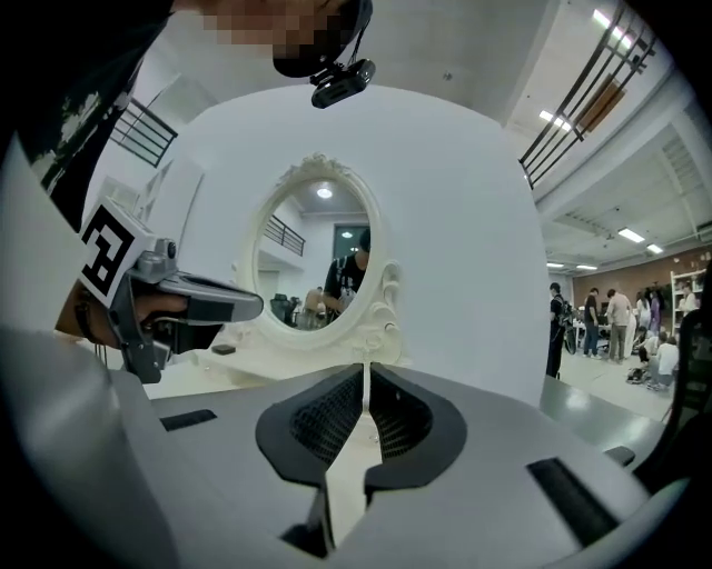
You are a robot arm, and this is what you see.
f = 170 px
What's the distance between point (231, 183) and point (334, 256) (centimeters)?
69.0cm
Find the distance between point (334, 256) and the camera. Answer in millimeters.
551mm
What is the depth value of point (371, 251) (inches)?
19.5in
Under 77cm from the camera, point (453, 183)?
Yes
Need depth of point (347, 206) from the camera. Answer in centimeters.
55.7cm
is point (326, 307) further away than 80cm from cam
No
